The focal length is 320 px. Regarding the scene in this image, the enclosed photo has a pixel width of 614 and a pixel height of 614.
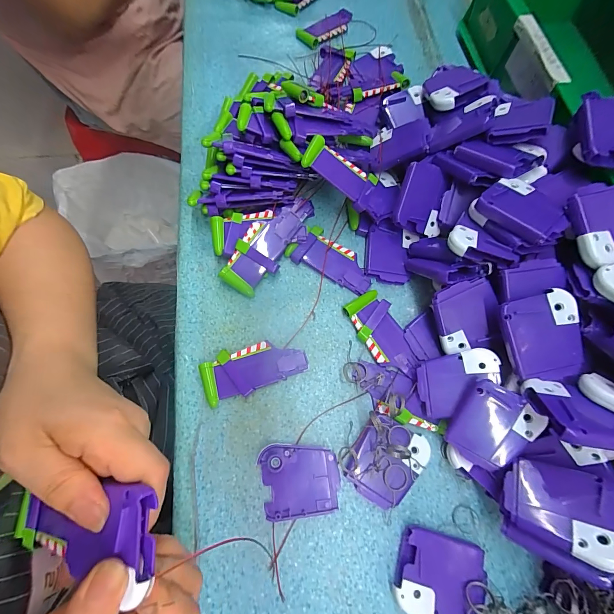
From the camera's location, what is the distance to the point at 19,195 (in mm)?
279

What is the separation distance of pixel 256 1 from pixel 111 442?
576 millimetres

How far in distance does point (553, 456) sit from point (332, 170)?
0.930ft

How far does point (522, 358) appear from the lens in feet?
0.77

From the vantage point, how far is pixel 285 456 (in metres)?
0.26

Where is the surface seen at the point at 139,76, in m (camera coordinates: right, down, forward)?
(-0.324, -0.445, 0.614)

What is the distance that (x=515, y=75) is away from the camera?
0.35m

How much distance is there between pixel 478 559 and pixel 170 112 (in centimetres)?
81.4

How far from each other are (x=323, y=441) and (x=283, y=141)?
0.906 feet

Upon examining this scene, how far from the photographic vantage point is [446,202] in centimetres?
29.6

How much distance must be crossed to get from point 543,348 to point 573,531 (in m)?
0.11

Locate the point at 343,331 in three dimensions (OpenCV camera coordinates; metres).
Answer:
(0.034, 0.023, 0.299)

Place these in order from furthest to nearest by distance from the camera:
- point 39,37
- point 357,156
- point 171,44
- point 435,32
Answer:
point 171,44 > point 39,37 > point 435,32 > point 357,156

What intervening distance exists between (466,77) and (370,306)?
0.25 metres

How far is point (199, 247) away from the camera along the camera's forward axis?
0.32 metres

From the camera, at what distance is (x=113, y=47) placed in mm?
591

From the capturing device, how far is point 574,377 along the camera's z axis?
0.23 meters

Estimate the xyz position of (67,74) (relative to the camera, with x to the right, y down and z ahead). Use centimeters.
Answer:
(-43.7, -42.4, 57.9)

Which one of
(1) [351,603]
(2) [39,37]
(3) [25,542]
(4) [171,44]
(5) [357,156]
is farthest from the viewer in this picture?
(4) [171,44]

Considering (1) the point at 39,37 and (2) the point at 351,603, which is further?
(1) the point at 39,37

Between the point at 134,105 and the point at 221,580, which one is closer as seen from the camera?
the point at 221,580

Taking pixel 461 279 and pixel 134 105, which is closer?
pixel 461 279

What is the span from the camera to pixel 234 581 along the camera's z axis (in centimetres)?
23.3
